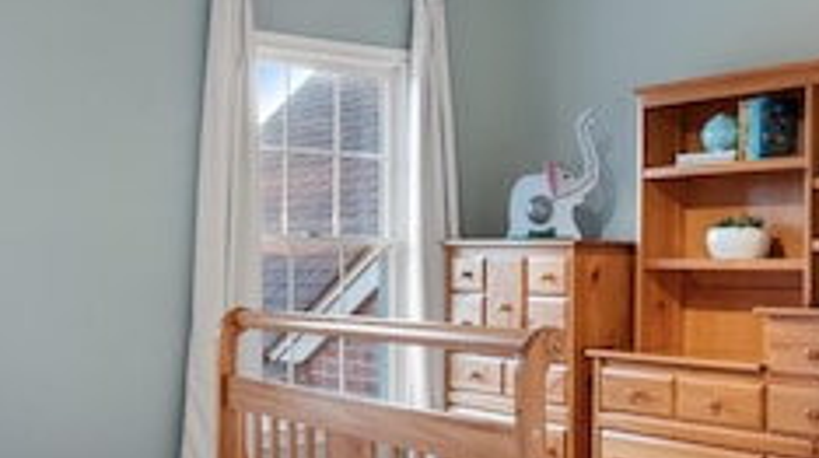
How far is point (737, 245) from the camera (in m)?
4.336
